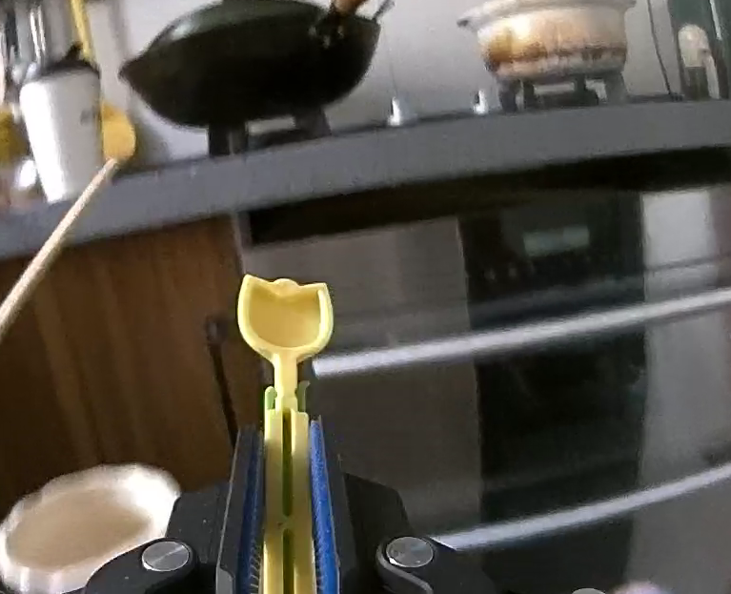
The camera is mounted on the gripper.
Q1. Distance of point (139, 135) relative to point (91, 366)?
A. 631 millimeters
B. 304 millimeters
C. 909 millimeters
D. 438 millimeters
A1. A

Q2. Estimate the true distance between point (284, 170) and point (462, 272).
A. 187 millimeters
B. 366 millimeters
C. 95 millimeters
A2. A

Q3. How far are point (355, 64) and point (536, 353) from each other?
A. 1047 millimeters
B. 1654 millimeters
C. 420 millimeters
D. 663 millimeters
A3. C

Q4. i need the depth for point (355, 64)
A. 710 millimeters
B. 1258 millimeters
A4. A

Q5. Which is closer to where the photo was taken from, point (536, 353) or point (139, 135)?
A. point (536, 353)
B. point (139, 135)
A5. A

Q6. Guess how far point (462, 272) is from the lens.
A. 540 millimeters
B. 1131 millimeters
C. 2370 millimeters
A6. A

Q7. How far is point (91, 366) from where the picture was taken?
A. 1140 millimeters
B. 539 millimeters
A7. B

